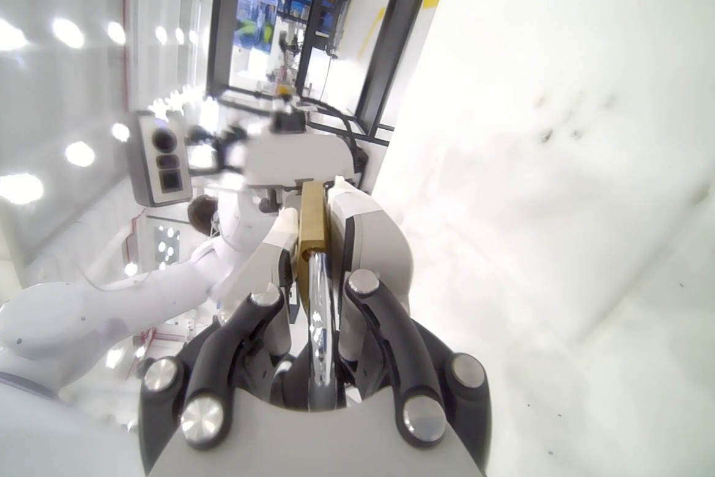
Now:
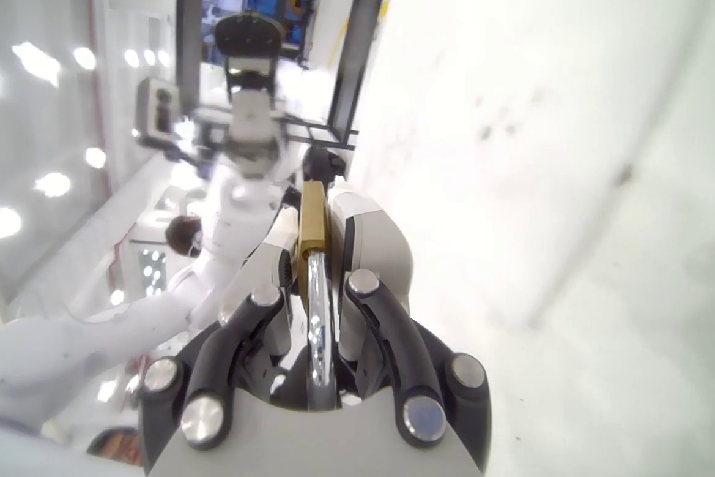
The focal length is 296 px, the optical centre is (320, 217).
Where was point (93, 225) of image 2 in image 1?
[113, 198]
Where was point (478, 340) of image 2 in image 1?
[516, 349]
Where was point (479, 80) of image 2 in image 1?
[543, 81]
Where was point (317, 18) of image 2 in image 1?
[350, 5]
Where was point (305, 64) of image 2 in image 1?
[334, 53]
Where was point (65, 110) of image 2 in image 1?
[94, 82]
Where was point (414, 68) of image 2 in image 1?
[466, 63]
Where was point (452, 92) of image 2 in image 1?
[509, 91]
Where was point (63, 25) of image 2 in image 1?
out of view
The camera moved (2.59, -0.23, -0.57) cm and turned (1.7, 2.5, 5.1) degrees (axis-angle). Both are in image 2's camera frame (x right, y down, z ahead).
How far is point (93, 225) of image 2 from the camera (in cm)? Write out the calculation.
In image 1: (113, 198)
Lens distortion: small
With the camera's turn undone = (113, 198) rotated by (-1.7, -2.5, -5.1) degrees = (93, 226)
Parallax in y = 226 - 225 = 1 px, too small to triangulate
Estimated depth ≈ 445.8 cm
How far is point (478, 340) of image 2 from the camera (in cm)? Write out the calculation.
In image 1: (516, 349)
Lens distortion: too large to triangulate
Estimated depth ≈ 23.2 cm
